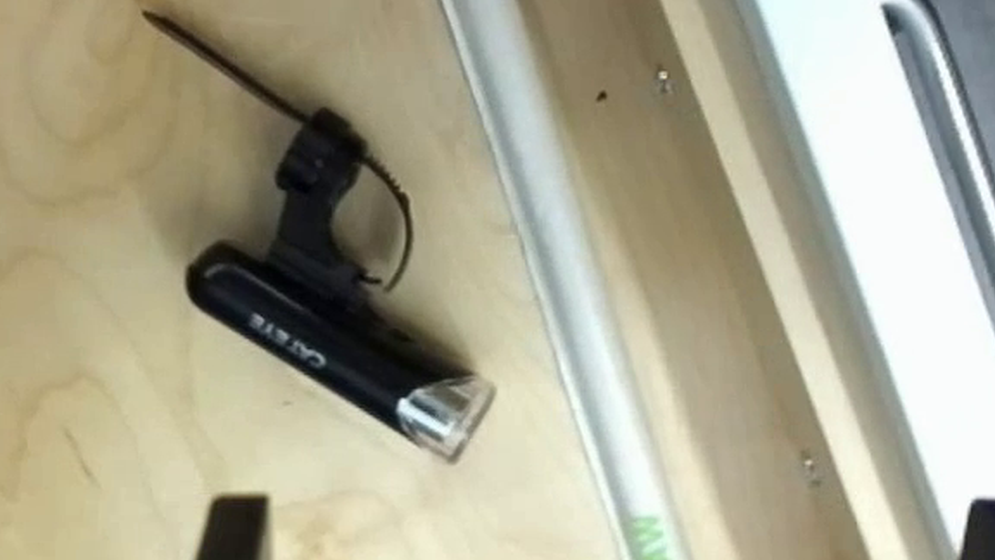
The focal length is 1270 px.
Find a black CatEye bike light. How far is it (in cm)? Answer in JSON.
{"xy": [322, 343], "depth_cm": 31.9}
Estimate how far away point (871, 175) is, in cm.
22.9
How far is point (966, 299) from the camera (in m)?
0.232
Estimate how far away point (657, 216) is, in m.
0.334
